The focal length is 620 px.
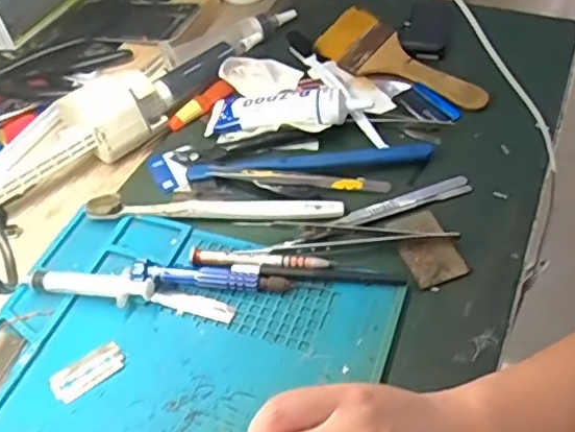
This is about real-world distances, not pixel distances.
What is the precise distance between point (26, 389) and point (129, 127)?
0.688 feet

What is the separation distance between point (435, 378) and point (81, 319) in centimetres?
22.6

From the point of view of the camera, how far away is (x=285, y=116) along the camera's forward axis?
19.66 inches

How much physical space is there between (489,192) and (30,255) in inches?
13.20

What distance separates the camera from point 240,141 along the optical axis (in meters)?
0.51

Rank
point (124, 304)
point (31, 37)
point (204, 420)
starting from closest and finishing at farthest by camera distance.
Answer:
point (204, 420) → point (124, 304) → point (31, 37)

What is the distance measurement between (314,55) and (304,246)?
0.21 metres

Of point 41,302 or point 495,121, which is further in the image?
point 495,121

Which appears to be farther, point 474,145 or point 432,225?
point 474,145

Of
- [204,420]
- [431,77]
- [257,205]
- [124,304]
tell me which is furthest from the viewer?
[431,77]

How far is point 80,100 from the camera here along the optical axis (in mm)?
494

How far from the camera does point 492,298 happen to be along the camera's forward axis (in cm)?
39.0

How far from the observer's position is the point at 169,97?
517mm

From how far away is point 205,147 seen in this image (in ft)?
1.66

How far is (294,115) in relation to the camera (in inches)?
19.64

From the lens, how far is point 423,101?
524 millimetres

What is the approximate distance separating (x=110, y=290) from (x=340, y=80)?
0.27 metres

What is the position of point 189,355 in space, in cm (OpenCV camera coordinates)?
(-6.0, 8.6, 38.8)

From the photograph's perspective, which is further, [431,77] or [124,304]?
[431,77]

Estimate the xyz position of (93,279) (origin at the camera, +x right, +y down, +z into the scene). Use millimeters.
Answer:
(-126, 41, 416)

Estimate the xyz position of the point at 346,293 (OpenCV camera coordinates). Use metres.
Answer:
(0.039, 0.051, 0.404)

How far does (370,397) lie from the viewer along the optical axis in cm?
28.2

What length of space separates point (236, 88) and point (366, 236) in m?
0.19
